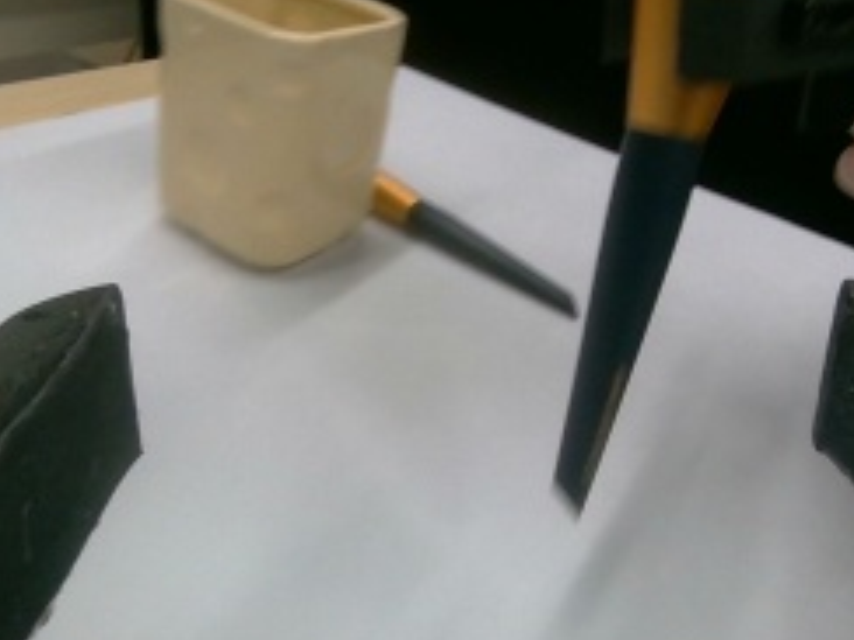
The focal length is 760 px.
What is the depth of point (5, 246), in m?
0.316
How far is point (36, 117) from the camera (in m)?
0.458
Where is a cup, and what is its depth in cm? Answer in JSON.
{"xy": [281, 47], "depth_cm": 27.5}
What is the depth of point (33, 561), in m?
0.071
